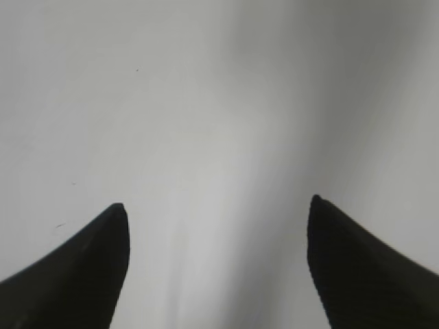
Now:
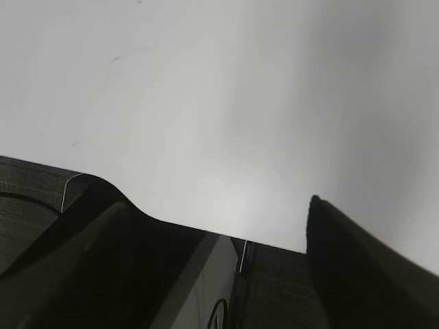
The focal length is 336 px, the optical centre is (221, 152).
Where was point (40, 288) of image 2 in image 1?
on the gripper
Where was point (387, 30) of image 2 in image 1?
[281, 213]
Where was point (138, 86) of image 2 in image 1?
hidden
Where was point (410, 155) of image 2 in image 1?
[302, 302]
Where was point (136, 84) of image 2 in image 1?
hidden
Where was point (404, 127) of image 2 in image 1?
[297, 283]
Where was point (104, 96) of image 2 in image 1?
hidden
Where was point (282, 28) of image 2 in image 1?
[201, 207]
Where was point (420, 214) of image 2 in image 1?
out of view
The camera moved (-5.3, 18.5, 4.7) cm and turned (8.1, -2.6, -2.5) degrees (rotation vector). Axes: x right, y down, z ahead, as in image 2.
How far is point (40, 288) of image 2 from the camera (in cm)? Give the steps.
Match in image 1: it moves with the camera, so can't triangulate
Estimated depth ≈ 7.0 cm
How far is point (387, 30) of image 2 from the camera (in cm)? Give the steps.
Match in image 1: (281, 213)
Lens distortion: small
Without the rotation = (281, 213) rotated by (-8.1, 2.6, 2.5) degrees = (296, 268)
Parallax in y = 268 − 30 = 238 px
Pixels from centre = 268 − 152 = 116 px
Depth = (focal length × move down − pixels from centre × move ahead) ÷ parallax = (336 × 18.5 − 116 × 4.7) ÷ 238 = (6216 − 545.2) ÷ 238 = 5670.8 ÷ 238 = 23.8 cm
